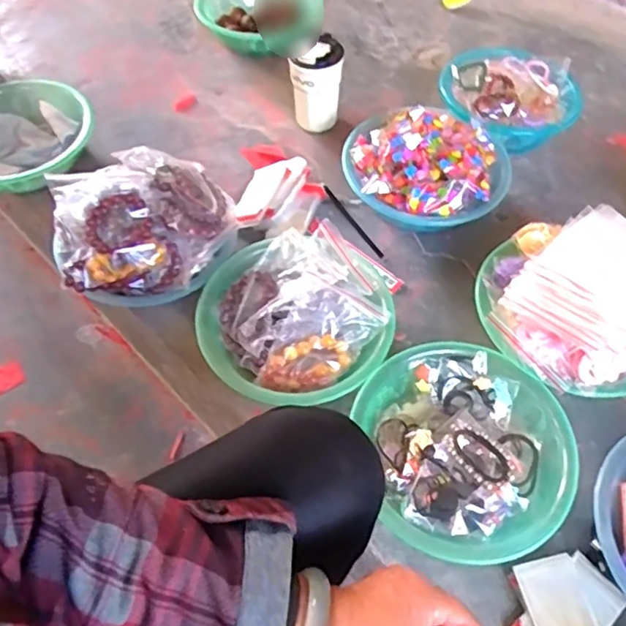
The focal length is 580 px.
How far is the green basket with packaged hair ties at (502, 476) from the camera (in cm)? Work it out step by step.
Opposite edges: (350, 417), (569, 419)
Physical size ~ 24.4 cm
Size in the image = sqrt((569 - 350)**2 + (419 - 417)**2) = 219 px
Depth = focal length * physical size / size in the image = 580 * 24.4 / 219 = 64.6 cm
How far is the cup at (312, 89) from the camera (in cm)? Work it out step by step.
Opposite edges: (325, 32), (317, 133)
Physical size ~ 16.3 cm
Size in the image = sqrt((325 - 317)**2 + (133 - 32)**2) = 101 px
Depth = focal length * physical size / size in the image = 580 * 16.3 / 101 = 93.6 cm
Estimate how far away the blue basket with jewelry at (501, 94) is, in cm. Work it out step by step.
Opposite edges: (442, 100), (583, 100)
Physical size ~ 23.3 cm
Size in the image = 583 - 442 = 141 px
Depth = focal length * physical size / size in the image = 580 * 23.3 / 141 = 95.8 cm
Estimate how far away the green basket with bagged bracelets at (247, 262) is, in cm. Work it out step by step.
Opposite edges: (194, 322), (396, 322)
Physical size ~ 25.1 cm
Size in the image = 396 - 194 = 202 px
Depth = focal length * physical size / size in the image = 580 * 25.1 / 202 = 72.1 cm
